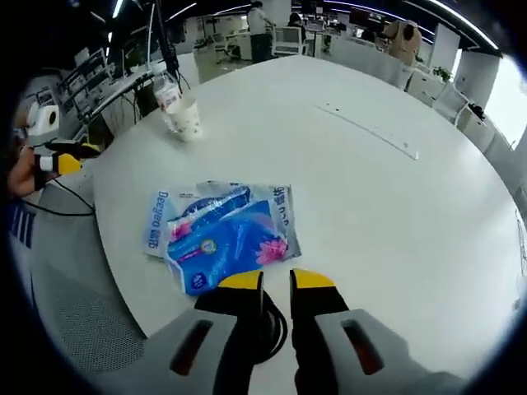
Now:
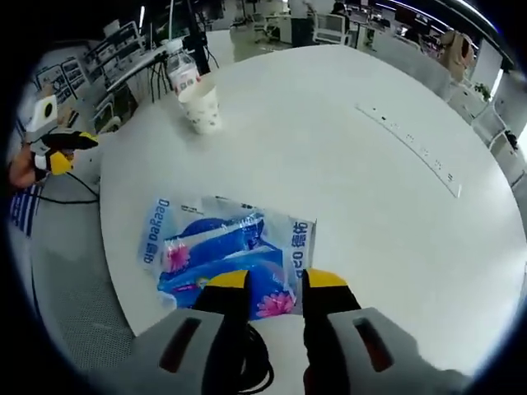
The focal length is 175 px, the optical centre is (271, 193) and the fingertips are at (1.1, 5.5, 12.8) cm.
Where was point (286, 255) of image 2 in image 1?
[271, 204]
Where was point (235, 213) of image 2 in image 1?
[226, 191]
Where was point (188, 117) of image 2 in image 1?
[174, 128]
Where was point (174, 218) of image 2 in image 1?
[173, 205]
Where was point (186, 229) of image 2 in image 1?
[186, 210]
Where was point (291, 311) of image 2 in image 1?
[285, 254]
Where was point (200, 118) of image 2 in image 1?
[186, 126]
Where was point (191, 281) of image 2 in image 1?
[196, 245]
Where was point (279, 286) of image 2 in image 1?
[271, 235]
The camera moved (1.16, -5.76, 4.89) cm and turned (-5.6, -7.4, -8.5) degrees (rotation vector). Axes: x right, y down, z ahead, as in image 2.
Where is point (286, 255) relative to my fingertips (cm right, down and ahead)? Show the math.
In image 1: (271, 204)
Lens distortion: small
With the camera's turn undone = (271, 204) rotated by (5.6, 7.4, 8.5) degrees = (293, 189)
Parallax in y = 189 - 255 = -66 px
Pixels from centre = 189 - 193 = -4 px
Depth = (focal length * move down - pixels from centre * move ahead) / parallax = (175 * (-5.76) - (-4) * 4.89) / (-66) = (-1008 - (-19.56)) / (-66) = -988.44 / (-66) = 15.0 cm
Right of the camera ≈ 1.3 cm
Down from the camera ≈ 5.6 cm
From the fingertips = (right, down, depth) - fingertips = (1.3, 5.6, 15.0) - (1.1, 5.5, 12.8) = (0.2, 0.1, 2.2) cm
Is that point where the fingertips would close? no
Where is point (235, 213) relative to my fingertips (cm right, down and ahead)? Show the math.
In image 1: (226, 191)
Lens distortion: small
With the camera's turn undone = (226, 191) rotated by (5.6, 7.4, 8.5) degrees = (251, 169)
Parallax in y = 169 - 213 = -44 px
Pixels from centre = 169 - 193 = -24 px
Depth = (focal length * move down - pixels from centre * move ahead) / parallax = (175 * (-5.76) - (-24) * 4.89) / (-44) = (-1008 - (-117.36)) / (-44) = -890.64 / (-44) = 20.2 cm
Right of the camera = (x - centre x) * depth / focal length = (235 - 271) * 20.2 / 175 = -4.2 cm
Down from the camera = (y - centre y) * depth / focal length = (213 - 193) * 20.2 / 175 = 2.3 cm
From the fingertips = (right, down, depth) - fingertips = (-4.2, 2.3, 20.2) - (1.1, 5.5, 12.8) = (-5.3, -3.2, 7.4) cm
Is that point where the fingertips would close? no
